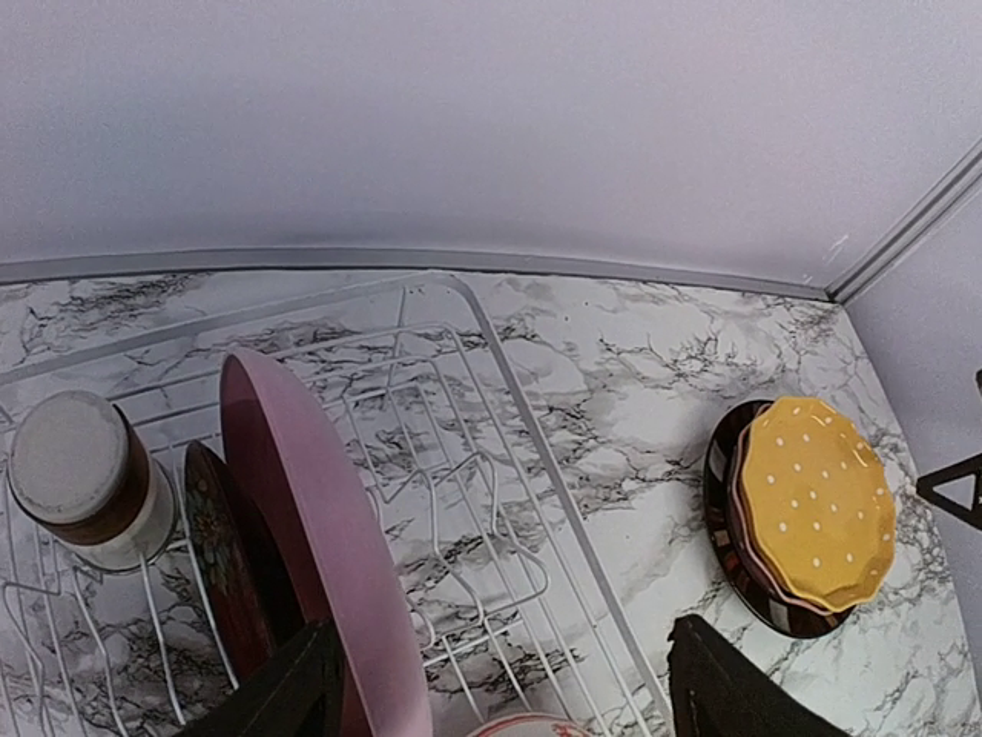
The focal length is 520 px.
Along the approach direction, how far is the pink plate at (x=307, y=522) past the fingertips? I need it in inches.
1.0in
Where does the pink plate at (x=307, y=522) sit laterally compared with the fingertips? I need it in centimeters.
4.7cm to the left
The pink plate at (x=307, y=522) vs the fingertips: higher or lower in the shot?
higher
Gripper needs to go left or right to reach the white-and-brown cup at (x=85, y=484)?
left
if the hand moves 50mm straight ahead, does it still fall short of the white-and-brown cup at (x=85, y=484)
yes
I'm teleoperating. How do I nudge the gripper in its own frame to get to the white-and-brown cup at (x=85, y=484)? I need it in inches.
7.1in to the left / 1.0in down / 2.9in forward
